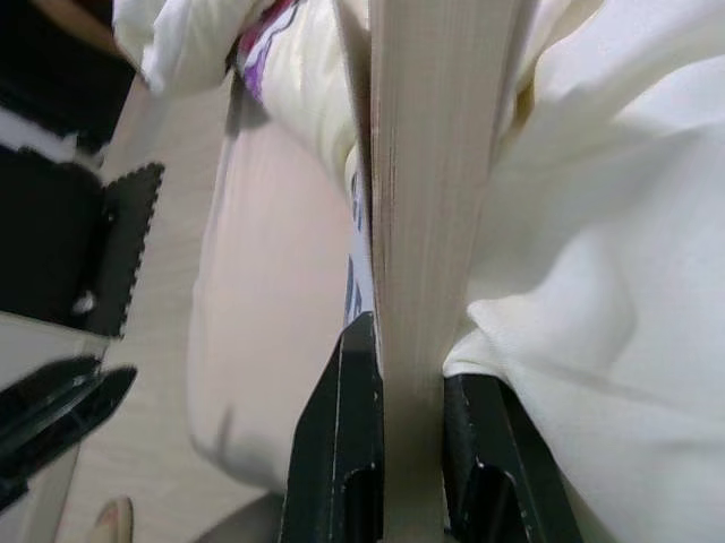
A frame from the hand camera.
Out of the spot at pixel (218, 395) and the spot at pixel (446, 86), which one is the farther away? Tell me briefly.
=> The spot at pixel (218, 395), by depth.
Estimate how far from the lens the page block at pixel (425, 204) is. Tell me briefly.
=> 6.9 cm from the camera.
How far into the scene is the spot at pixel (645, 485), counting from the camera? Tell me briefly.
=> The camera is 6.5 cm from the spot at pixel (645, 485).
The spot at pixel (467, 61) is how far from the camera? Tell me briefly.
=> 6.4 cm, roughly.
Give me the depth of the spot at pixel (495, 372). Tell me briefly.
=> I'd estimate 7.6 cm.
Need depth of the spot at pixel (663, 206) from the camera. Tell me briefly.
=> I'd say 8.1 cm.
